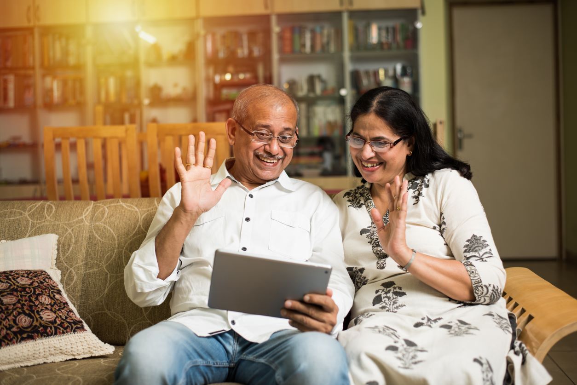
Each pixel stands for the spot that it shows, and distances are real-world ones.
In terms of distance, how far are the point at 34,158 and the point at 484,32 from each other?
4.31m

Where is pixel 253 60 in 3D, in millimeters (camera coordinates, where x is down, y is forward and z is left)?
(-1174, 4594, 314)

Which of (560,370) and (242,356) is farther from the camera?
(560,370)

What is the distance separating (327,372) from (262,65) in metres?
3.76

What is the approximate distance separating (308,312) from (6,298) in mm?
868

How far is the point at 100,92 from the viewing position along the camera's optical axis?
470cm

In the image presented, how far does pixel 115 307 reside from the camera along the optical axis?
169cm

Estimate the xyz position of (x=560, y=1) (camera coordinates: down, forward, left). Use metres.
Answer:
(-1.70, 4.60, -2.43)

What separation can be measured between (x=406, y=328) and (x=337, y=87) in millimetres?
3421

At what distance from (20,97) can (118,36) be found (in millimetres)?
1101

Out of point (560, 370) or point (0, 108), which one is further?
point (0, 108)

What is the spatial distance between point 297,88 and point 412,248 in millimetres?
3273

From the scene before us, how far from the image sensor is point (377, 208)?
5.37ft

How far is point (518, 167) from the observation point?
4.72m

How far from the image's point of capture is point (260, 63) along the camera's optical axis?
15.0ft

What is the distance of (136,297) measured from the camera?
4.85 ft

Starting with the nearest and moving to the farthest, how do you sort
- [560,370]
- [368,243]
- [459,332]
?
[459,332] → [368,243] → [560,370]

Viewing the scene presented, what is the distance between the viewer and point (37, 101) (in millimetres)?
4719

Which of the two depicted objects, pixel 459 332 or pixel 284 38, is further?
pixel 284 38

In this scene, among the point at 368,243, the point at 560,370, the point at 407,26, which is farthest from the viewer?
the point at 407,26

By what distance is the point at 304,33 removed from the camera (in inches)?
179

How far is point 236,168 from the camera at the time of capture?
1721 mm

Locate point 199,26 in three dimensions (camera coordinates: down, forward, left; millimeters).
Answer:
(-1466, 4547, 790)
